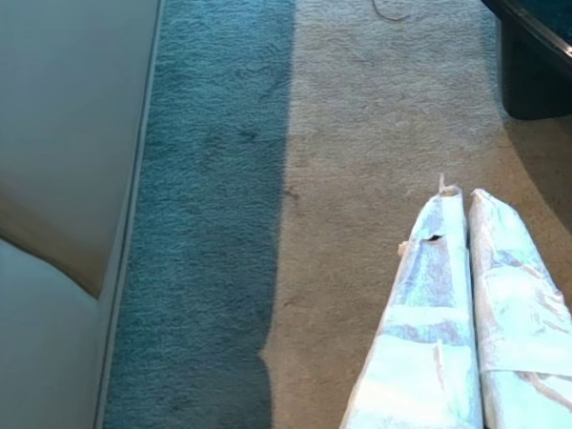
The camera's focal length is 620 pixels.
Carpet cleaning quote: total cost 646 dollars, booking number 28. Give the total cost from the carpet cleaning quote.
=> 646 dollars
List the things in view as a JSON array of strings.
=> ["carpet", "pale upholstered furniture", "dark piece of furniture", "two gripper fingers wrapped in white material", "thin curved strand"]
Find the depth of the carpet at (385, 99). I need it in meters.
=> 0.853 m
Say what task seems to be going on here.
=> The gripper is held over the carpet with nothing in its grasp, so no specific task is clear.
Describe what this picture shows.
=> Two white-wrapped gripper fingers point over a carpet that is partly in bluish shadow, with pale upholstered furniture on the left and a dark furniture piece at the upper right.
